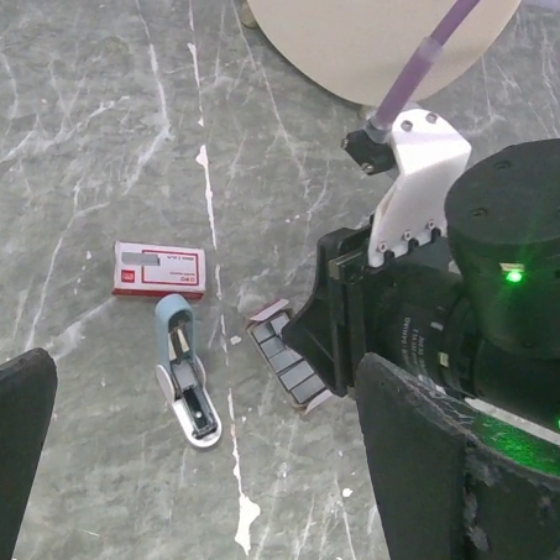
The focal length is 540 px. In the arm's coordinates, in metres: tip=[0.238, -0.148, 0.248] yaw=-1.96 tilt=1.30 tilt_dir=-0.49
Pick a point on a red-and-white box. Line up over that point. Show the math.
Red-and-white box: pixel (158, 271)
Going straight down, the gripper lands at: (103, 454)
Gap right in the image ≈ 0.026 m
Gap up in the image ≈ 0.132 m
Image right, in the arm's axes = (cos(yaw), sin(yaw)) = (cos(-1.96), sin(-1.96)) = (-0.379, -0.925)
Image up, in the arm's axes = (-sin(yaw), cos(yaw)) = (0.925, -0.379)
Move = gap right × image right + gap up × image up = 0.026 × (-0.379, -0.925) + 0.132 × (0.925, -0.379) = (0.112, -0.074) m
New position = tip + move = (0.238, -0.148) + (0.112, -0.074) = (0.350, -0.222) m
Length of the move = √(0.112² + (-0.074)²) = 0.134 m
Lined up before moving (within 0.02 m)? 0.134 ≥ 0.02, so no
